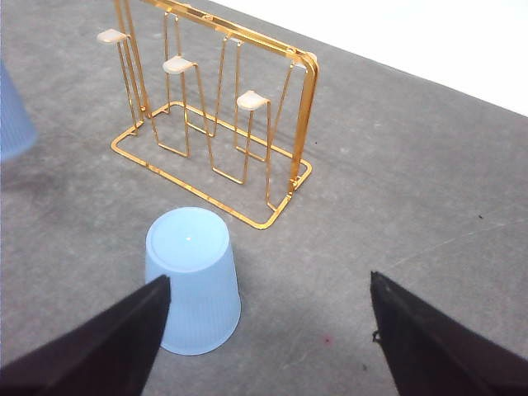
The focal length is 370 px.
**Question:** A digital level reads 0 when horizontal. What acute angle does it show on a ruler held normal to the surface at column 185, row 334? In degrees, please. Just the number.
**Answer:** 8

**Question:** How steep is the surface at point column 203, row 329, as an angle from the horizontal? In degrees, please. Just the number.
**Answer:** 82

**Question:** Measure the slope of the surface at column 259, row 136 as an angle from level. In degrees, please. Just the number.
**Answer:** 4

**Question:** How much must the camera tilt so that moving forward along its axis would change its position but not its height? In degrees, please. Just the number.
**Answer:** 48

